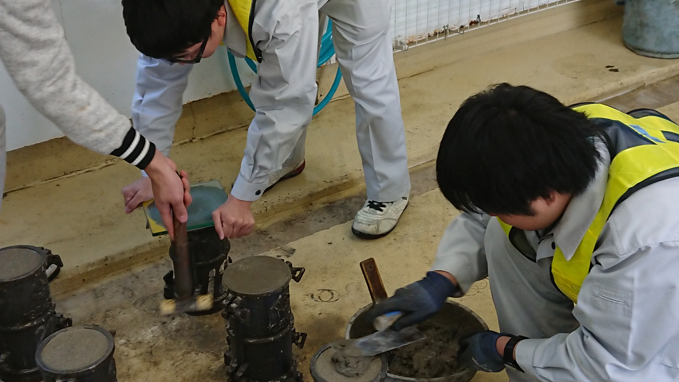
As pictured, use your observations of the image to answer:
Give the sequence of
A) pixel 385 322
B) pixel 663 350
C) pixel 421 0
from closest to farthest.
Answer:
pixel 663 350 → pixel 385 322 → pixel 421 0

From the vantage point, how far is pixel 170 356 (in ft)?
7.81

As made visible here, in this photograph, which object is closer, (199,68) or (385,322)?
(385,322)

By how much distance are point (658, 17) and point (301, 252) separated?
6.63 feet

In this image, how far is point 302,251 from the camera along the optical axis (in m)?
2.79

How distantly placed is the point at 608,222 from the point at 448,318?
2.39 ft

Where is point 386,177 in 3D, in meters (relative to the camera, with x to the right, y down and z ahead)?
(0.14, -0.04, 2.82)

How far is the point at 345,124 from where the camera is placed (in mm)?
3463

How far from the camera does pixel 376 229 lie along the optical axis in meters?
2.81

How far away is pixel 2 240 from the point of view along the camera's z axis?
2782 millimetres

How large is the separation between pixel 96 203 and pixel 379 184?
0.92m

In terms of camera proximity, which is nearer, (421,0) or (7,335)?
(7,335)

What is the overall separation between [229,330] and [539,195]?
934mm

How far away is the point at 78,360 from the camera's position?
1.90 metres

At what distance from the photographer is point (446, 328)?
2.25 meters

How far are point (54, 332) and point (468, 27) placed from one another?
2286 millimetres

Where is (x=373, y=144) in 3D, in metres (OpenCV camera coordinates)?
(0.10, -0.14, 2.79)

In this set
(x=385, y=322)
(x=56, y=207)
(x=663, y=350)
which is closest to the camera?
(x=663, y=350)

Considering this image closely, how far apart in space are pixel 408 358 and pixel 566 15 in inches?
96.8

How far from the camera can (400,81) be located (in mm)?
3744

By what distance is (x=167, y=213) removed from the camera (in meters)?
2.07

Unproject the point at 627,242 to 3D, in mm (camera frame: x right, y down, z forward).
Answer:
(490, 86, 1574)

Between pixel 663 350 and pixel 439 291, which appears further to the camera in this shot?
pixel 439 291
